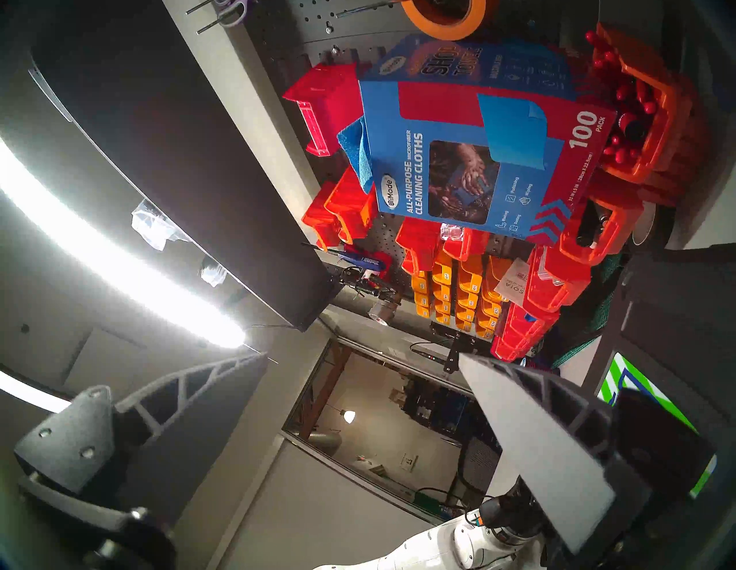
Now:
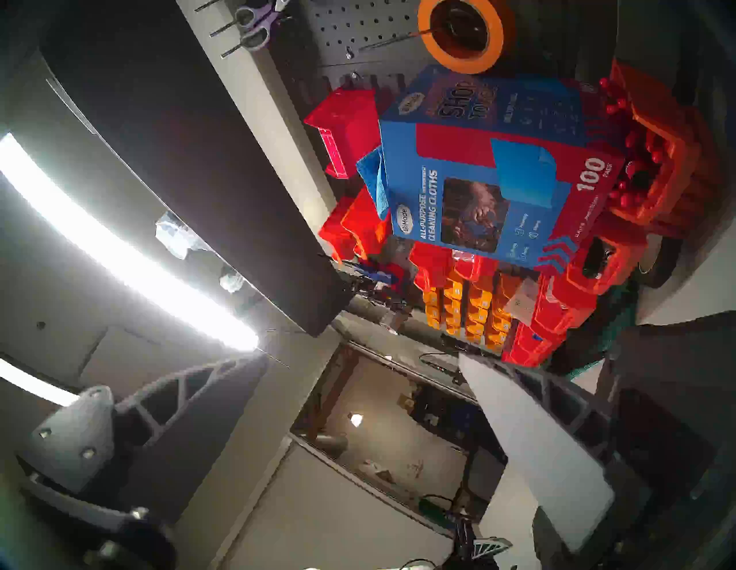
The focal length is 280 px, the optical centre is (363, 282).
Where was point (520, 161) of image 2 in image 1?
[509, 118]
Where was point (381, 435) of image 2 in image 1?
[374, 430]
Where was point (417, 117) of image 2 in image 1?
[399, 76]
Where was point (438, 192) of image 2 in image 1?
[423, 157]
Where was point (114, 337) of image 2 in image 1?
[99, 339]
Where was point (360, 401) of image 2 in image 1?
[352, 398]
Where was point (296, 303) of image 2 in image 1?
[282, 296]
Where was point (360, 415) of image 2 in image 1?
[353, 412]
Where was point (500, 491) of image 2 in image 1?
[497, 479]
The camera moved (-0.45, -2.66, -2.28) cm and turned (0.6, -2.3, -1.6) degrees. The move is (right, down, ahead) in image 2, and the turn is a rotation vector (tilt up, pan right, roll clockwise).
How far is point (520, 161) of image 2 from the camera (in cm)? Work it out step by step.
Match in image 1: (509, 118)
Lens distortion: too large to triangulate
Depth ≈ 24.7 cm
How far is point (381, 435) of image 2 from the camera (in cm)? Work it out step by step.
Match in image 1: (374, 430)
Lens distortion: small
With the camera's turn undone = (374, 430) rotated by (-0.6, 2.3, 1.6) degrees = (381, 434)
Shift in y = 434 - 435 = -1 px, too small to triangulate
Depth ≈ 532.4 cm
